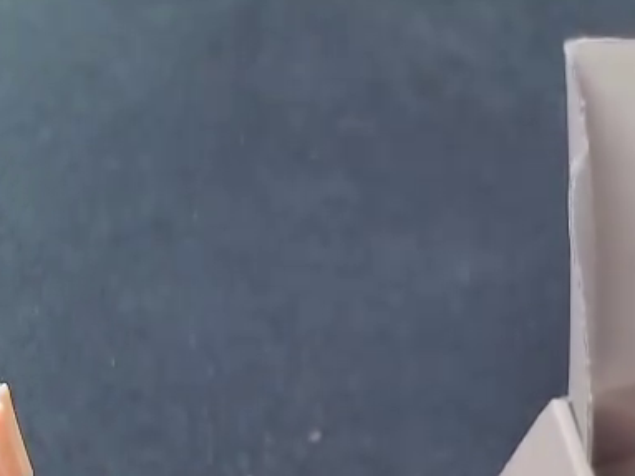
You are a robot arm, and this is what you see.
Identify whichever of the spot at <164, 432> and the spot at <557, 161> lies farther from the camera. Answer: spot at <557, 161>
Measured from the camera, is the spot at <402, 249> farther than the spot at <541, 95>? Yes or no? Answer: no
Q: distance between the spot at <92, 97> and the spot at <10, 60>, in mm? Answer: 65
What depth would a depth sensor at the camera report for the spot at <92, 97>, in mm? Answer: 501
